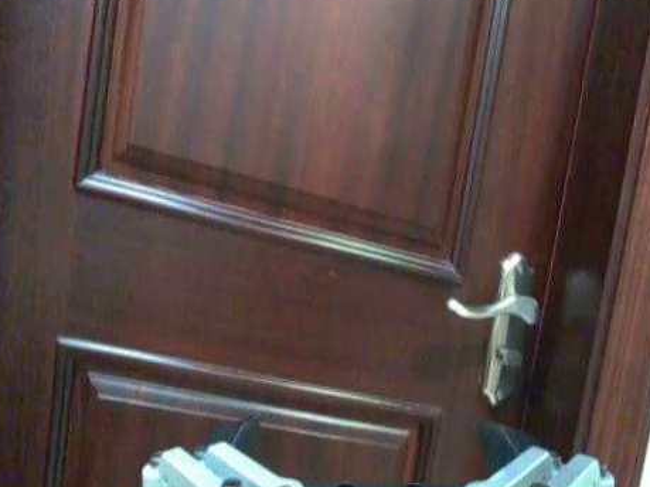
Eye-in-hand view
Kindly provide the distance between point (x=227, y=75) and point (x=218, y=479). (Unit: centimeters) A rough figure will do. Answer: 43 centimeters
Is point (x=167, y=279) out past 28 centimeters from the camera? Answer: yes
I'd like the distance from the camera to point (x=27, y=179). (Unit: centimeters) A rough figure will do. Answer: 50 centimeters
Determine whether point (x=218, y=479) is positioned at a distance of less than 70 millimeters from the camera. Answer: no
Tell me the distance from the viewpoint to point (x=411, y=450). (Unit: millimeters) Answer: 575 millimeters
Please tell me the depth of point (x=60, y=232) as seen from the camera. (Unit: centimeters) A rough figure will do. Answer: 51 centimeters
